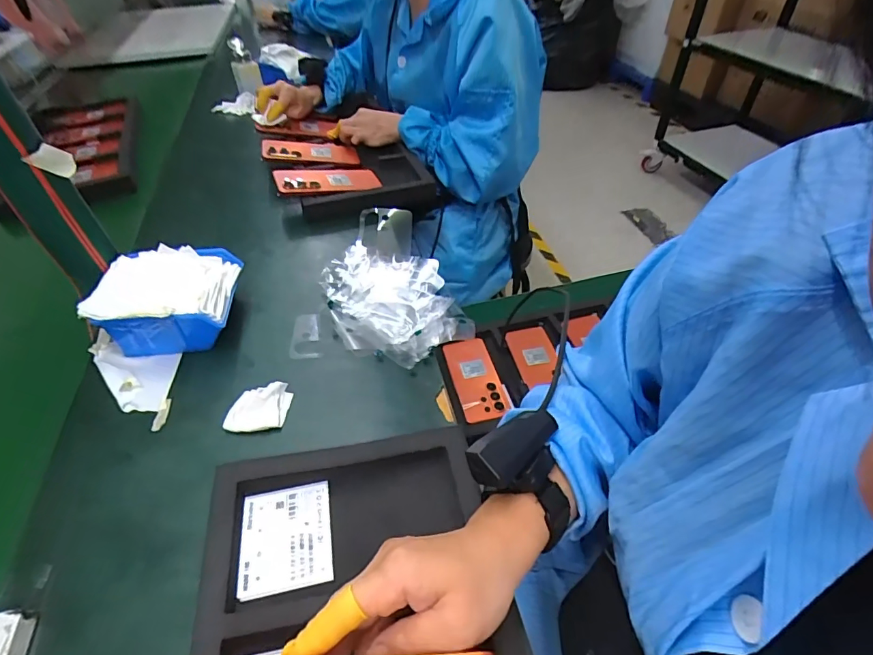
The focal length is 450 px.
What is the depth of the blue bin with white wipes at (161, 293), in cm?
54.4
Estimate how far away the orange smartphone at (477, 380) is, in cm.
78.6
